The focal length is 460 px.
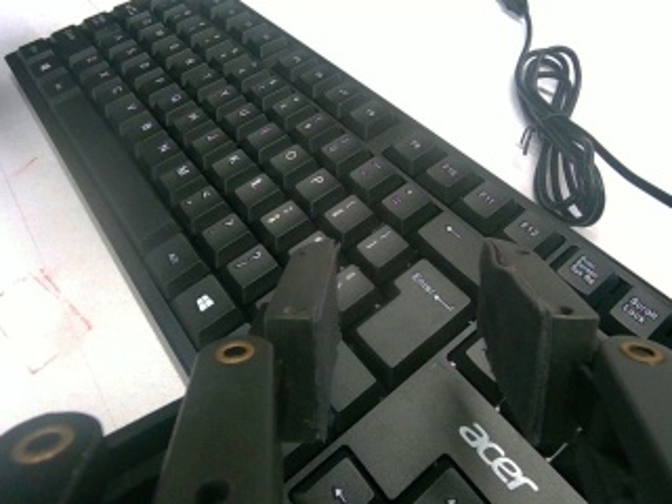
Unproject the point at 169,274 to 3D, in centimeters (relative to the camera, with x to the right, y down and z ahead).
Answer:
(-5.7, 0.8, 16.1)

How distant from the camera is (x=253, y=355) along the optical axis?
7.1cm

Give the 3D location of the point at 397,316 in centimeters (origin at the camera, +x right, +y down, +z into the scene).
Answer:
(1.9, 1.9, 13.8)

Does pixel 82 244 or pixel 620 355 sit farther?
pixel 82 244

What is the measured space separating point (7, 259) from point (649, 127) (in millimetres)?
292

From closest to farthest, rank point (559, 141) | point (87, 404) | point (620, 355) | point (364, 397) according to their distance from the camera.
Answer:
point (620, 355), point (364, 397), point (87, 404), point (559, 141)

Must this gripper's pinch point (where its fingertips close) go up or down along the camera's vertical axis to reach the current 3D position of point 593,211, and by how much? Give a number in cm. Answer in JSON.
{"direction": "up", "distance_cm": 2.1}

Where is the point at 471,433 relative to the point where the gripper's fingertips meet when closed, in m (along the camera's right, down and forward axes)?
(0.019, 0.043, 0.009)

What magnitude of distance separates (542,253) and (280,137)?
0.113 meters

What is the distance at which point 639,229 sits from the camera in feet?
0.562

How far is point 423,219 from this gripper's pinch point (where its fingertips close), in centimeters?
5.5

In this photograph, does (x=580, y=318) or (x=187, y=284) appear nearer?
(x=580, y=318)

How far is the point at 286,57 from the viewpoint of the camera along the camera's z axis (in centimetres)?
22.7

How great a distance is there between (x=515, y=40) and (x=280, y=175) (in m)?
0.173

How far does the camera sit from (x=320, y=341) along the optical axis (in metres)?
0.077

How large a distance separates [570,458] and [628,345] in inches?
2.53

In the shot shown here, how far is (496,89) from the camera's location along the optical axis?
0.231 meters

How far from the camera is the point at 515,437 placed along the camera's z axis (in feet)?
0.387

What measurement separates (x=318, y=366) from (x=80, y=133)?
194mm

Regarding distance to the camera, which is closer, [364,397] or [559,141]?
[364,397]

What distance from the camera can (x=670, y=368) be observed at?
0.202ft

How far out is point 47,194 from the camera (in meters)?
0.220

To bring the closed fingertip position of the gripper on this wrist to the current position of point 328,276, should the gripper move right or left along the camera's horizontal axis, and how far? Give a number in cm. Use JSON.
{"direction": "left", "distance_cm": 1.8}

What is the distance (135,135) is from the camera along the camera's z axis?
20.7cm

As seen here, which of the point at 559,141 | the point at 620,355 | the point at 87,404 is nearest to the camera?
the point at 620,355

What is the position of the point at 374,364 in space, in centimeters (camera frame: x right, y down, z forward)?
(1.2, 3.3, 13.4)

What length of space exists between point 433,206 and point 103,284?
0.430 ft
